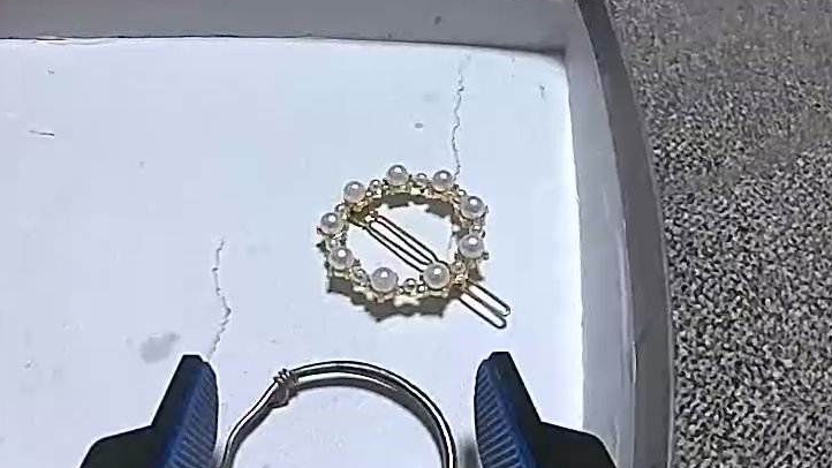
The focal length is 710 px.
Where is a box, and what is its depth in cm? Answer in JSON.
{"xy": [134, 148], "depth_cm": 20.9}
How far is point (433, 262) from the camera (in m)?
0.17
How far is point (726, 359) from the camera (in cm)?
14.3
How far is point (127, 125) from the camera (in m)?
0.22
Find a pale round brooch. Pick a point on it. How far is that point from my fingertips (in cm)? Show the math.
Where the fingertips would meet: at (346, 399), depth ≈ 12.9 cm
Pale round brooch: at (448, 277), depth ≈ 16.3 cm
Ahead = object depth - fingertip depth = 16.3 - 12.9 = 3.4 cm
Right of the fingertips ≈ 2.4 cm
Down from the fingertips ≈ -1.9 cm
Straight-line distance = √(ahead² + right² + down²) = √(3.4² + 2.4² + (-1.9)²) = 4.6 cm
